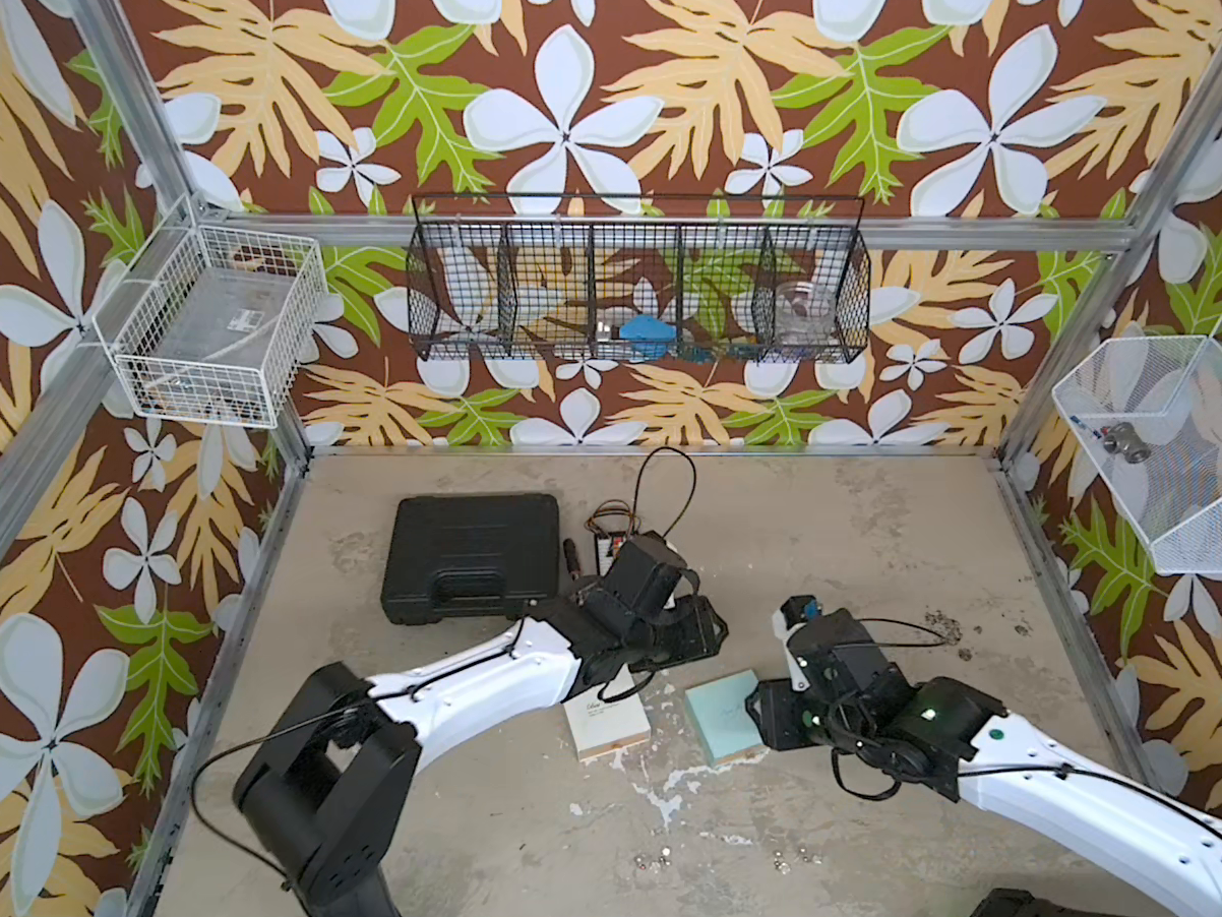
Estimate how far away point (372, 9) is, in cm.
77.3
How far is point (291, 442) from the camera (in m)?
1.225
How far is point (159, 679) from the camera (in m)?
0.903
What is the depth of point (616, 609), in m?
0.683
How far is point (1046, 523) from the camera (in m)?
1.194
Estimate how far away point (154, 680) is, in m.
0.894
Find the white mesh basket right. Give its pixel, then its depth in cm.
(1219, 461), 83.3 cm
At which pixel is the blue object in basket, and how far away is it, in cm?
(651, 335), 96.5 cm
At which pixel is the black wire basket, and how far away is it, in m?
(523, 279), 1.007 m
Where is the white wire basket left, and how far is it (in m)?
(209, 323), 0.861 m
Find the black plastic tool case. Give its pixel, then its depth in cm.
(450, 554), 103.5 cm
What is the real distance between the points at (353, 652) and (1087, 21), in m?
1.124
